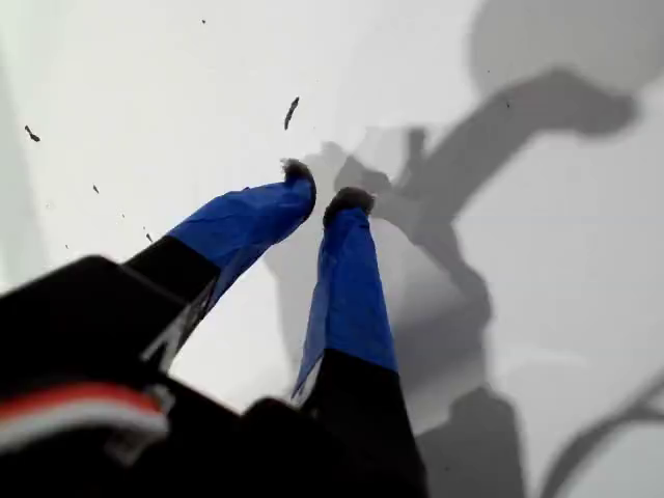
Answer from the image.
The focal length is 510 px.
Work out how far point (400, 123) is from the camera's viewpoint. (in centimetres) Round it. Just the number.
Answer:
15
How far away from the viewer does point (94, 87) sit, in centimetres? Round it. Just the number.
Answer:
22
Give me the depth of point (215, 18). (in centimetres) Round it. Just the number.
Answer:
18
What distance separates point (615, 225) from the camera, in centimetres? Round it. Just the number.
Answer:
13
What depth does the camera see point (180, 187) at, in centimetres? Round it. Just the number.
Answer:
21
